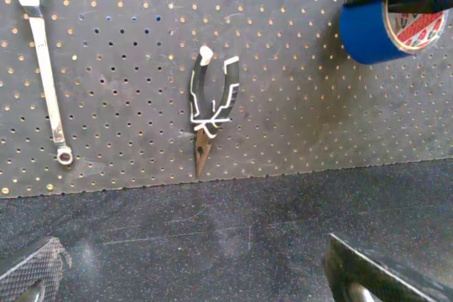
Question: How much higher or lower than the tool line is the wrench at pixel <45, 75>, as seen by the wrist camera? Give it in mm. Answer in a sentence.
Answer: The vertical component of the wrench at pixel <45, 75>'s offset from the gripper axis, in the wrist image, is 19 mm up.

Question: Along the approach vector, what's the offset from the TCP to the pliers at pixel <198, 87>? Give it in mm. Answer in a sentence.
Answer: The remaining forward travel before the fingers are even with the pliers at pixel <198, 87> is 250 mm.

Question: If the gripper moves 100 mm in the direction it points, is it still short of the wrench at pixel <45, 75>, or not? Answer yes or no.
Answer: Yes

Question: Looking at the image, is the wrench at pixel <45, 75> situated on the gripper's left or right? Answer in a sentence.
Answer: With the gripper as reference, the wrench at pixel <45, 75> sits to the left.

